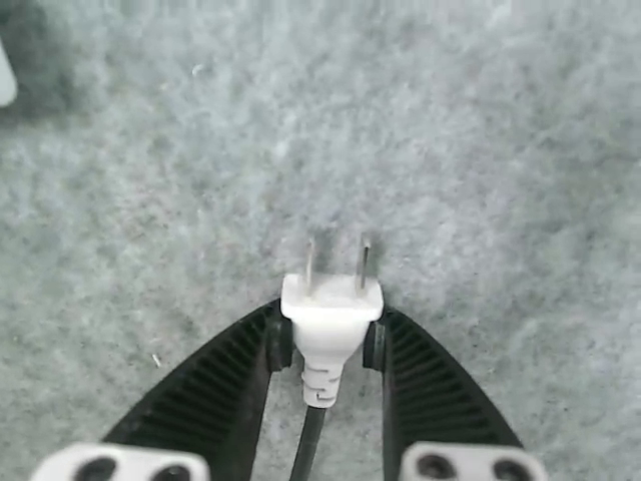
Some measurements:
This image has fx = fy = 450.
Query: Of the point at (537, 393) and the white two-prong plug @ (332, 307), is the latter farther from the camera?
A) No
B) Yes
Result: A) No
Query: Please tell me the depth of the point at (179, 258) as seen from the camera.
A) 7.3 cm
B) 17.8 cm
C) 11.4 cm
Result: C) 11.4 cm
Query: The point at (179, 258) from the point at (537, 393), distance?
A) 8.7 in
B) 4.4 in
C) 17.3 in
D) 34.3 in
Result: B) 4.4 in
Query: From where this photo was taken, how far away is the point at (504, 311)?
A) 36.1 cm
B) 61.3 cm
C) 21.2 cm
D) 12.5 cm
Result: D) 12.5 cm
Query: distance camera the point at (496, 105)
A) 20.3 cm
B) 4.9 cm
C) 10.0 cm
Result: C) 10.0 cm
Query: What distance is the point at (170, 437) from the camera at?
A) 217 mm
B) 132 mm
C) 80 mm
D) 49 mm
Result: C) 80 mm
